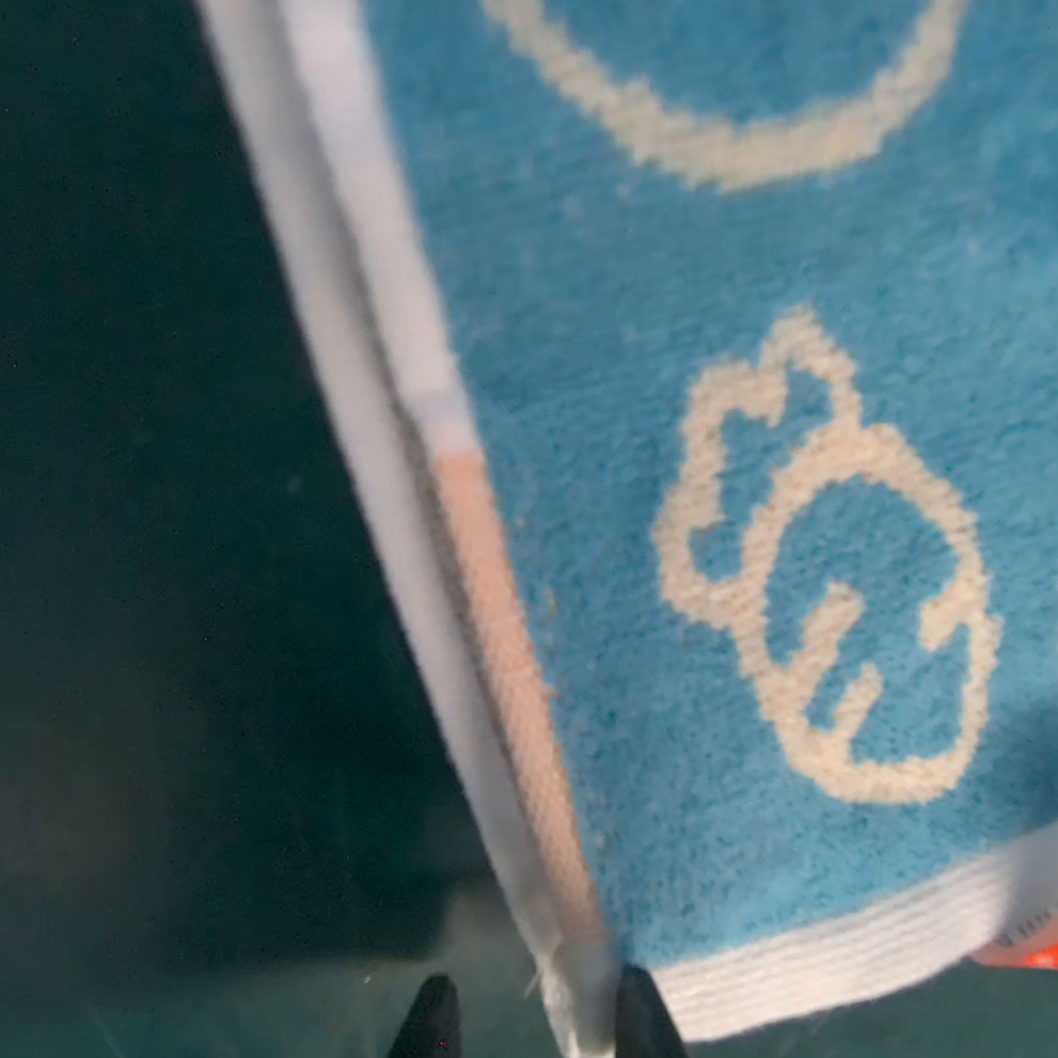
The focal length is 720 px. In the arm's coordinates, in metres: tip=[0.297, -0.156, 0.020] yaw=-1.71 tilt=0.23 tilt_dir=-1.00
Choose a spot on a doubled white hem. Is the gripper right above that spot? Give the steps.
Doubled white hem: at (578, 1005)
Going straight down, the gripper lands at: (525, 932)
Error right in the image ≈ 0.008 m
Error up in the image ≈ -0.011 m
Image right, in the arm's axes = (cos(yaw), sin(yaw)) = (cos(-1.71), sin(-1.71)) = (-0.139, -0.990)
Image up, in the arm's axes = (-sin(yaw), cos(yaw)) = (0.990, -0.139)
Move = error right × image right + error up × image up = 0.008 × (-0.139, -0.990) + (-0.011) × (0.990, -0.139) = (-0.012, -0.006) m
Target = tip + move = (0.297, -0.156) + (-0.012, -0.006) = (0.285, -0.162) m
Length of the move = √((-0.012)² + (-0.006)²) = 0.013 m
Lined up (within 0.02 m)? 0.013 < 0.02, so yes
